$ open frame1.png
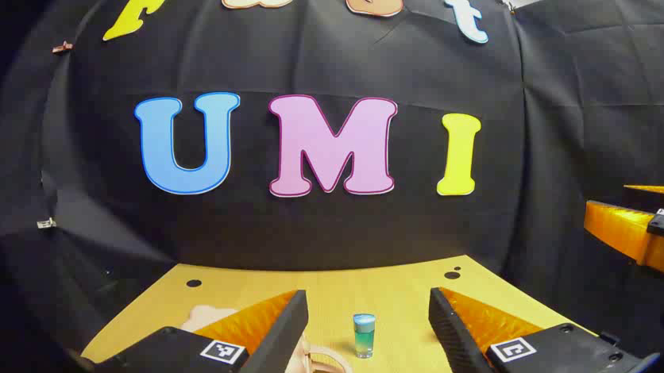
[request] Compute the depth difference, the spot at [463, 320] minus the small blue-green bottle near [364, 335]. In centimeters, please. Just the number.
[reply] -28.7
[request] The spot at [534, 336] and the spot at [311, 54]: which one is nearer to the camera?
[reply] spot at [534, 336]
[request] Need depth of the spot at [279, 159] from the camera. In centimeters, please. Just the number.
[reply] 70.0
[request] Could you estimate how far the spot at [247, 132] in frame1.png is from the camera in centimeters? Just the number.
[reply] 67.8
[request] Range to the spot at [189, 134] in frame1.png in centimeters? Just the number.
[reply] 65.4
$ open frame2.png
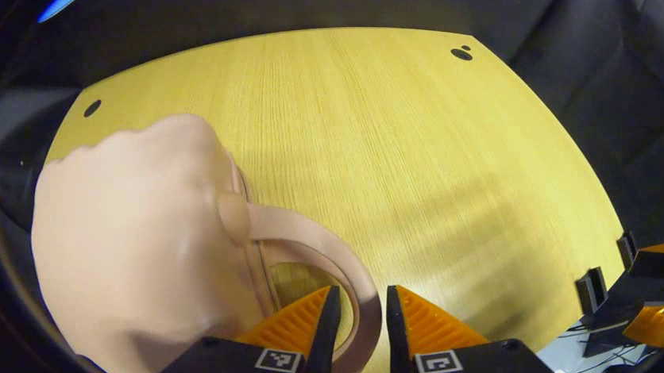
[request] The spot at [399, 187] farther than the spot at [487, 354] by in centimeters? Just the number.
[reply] 23.2
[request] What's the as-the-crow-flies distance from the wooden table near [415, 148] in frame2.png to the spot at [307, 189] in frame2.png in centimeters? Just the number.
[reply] 15.2
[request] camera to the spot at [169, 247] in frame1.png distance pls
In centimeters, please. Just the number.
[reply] 79.1
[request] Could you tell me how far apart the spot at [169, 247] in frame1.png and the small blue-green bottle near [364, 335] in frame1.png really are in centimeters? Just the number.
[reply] 77.8
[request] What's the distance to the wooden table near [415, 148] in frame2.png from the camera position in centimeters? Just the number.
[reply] 32.1
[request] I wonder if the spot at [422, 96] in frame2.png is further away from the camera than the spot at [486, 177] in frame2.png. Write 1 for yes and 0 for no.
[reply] 1
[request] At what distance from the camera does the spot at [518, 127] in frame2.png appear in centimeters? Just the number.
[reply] 35.6
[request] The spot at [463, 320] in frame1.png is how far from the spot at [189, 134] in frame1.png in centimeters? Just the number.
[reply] 77.6
